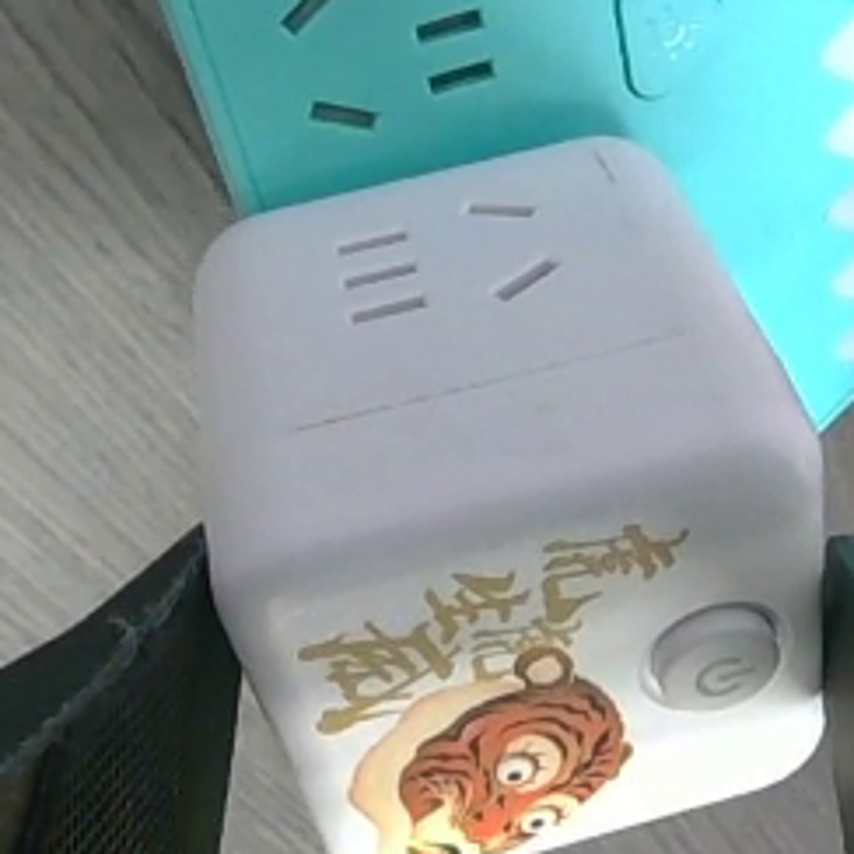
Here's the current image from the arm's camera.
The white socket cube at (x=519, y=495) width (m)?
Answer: Side to side, the width of the white socket cube at (x=519, y=495) is about 0.056 m.
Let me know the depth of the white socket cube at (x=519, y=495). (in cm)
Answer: The estimated depth of the white socket cube at (x=519, y=495) from the camera is 12.1 cm.
